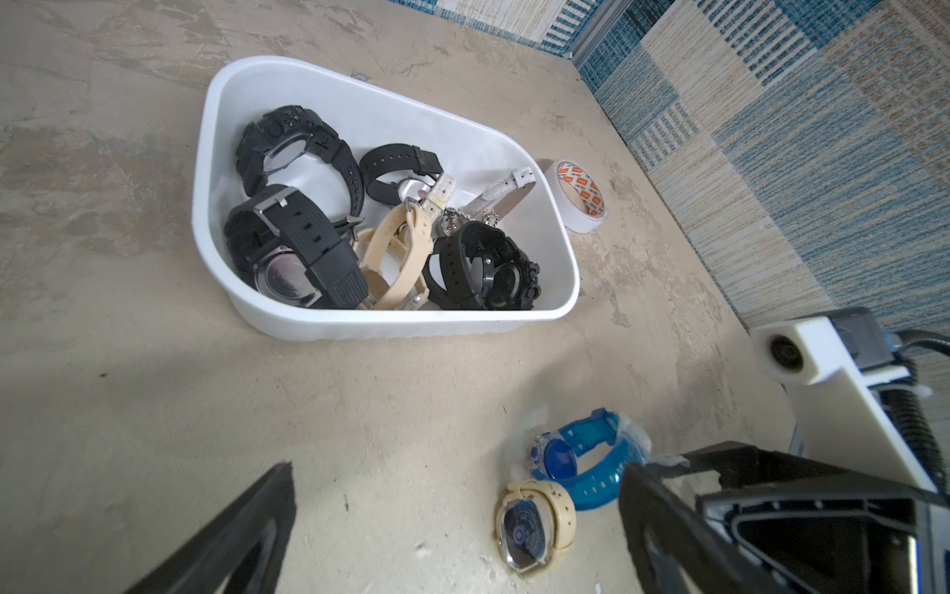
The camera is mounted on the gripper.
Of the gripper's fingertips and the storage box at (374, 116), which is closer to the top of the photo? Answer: the storage box at (374, 116)
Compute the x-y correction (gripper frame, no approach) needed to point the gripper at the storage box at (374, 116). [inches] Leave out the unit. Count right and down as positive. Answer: [-2.4, -3.3]
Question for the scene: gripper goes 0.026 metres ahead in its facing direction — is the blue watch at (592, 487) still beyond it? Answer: yes
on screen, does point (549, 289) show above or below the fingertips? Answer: above
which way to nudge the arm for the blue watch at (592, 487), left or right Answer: right
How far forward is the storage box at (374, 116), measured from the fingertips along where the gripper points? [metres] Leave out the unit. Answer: 0.209
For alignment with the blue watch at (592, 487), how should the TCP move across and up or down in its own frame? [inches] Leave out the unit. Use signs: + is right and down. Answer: [3.1, 3.9]
